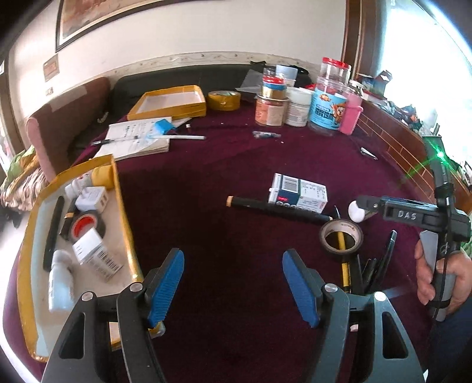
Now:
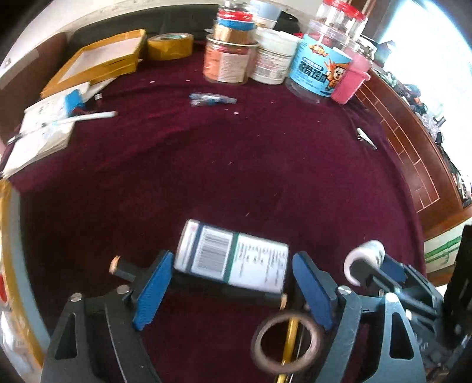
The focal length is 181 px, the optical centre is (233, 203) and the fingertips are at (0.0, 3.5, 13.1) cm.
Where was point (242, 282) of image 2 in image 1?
[306, 196]
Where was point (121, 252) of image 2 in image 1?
[231, 198]
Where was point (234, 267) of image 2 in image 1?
[302, 190]
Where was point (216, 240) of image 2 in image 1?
[291, 180]
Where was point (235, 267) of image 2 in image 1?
[302, 189]
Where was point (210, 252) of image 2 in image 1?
[289, 183]
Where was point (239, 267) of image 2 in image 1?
[304, 190]
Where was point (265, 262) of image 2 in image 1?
[315, 190]
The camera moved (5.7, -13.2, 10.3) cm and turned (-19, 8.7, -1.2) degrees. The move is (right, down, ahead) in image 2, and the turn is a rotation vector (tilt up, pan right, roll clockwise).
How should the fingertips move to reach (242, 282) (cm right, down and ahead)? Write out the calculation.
Match in image 1: (306, 196)
Lens distortion: small
With the camera's turn undone = (306, 196) rotated by (19, -8.7, 1.2) degrees = (280, 136)
Shift in y = 136 - 282 = -146 px
Pixels from centre = 136 - 203 = -67 px
Depth = (focal length * move down - pixels from centre * move ahead) / shift = (181 * (-13.2) - (-67) * 10.3) / (-146) = (-2389.2 - (-690.1)) / (-146) = -1699.1 / (-146) = 11.6 cm
Right of the camera ~ 0.6 cm
Down from the camera ~ 5.4 cm
From the fingertips = (right, down, depth) - fingertips = (0.6, 5.4, 11.6) - (0.0, 3.5, 13.1) = (0.6, 1.9, -1.5) cm
Between the fingers? maybe
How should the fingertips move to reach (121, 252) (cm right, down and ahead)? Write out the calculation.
Match in image 1: (231, 198)
Lens distortion: too large to triangulate
Estimated depth ~ 13.3 cm
Right of the camera ~ -9.8 cm
Down from the camera ~ 4.4 cm
From the fingertips = (right, down, depth) - fingertips = (-9.8, 4.4, 13.3) - (0.0, 3.5, 13.1) = (-9.8, 0.9, 0.2) cm
Between the fingers? no
